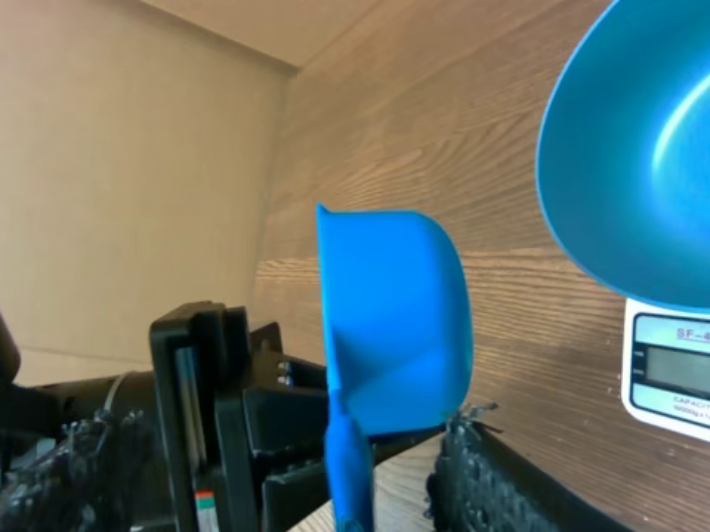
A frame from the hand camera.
Give the along-axis distance from the fingertip plane to the scale at x=697, y=355. Report lengths in centimetres.
Answer:
About 13.6 centimeters
Is the small bright-blue plastic scoop at x=397, y=316 beyond where the jaws end up after a 7 centimeters advance along their pointing direction?
Answer:
Nope
Which direction, left or right, aligns the end effector with the small bright-blue plastic scoop at x=397, y=316?
Answer:
Right
Should the hand be moved left or right to match up with the scale at x=697, y=355?
Answer:
Right
